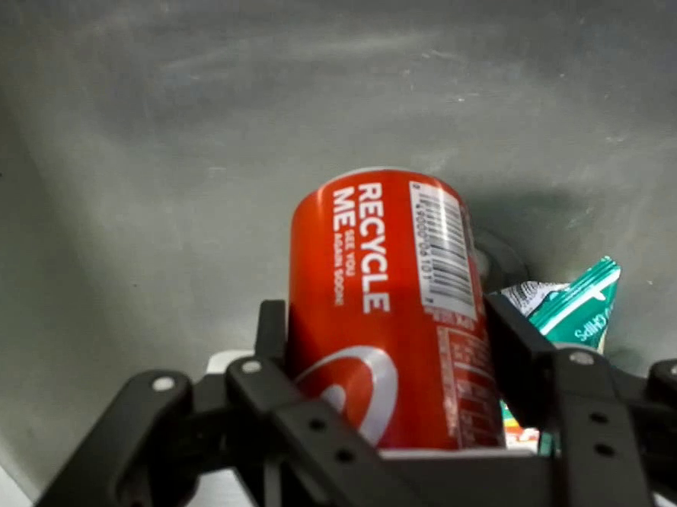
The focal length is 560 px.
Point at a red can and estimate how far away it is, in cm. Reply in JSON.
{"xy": [388, 339], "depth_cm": 13.2}
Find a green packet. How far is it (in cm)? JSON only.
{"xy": [568, 309], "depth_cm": 25.9}
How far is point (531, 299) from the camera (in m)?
0.278
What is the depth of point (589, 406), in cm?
9.6
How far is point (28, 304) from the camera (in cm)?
22.2
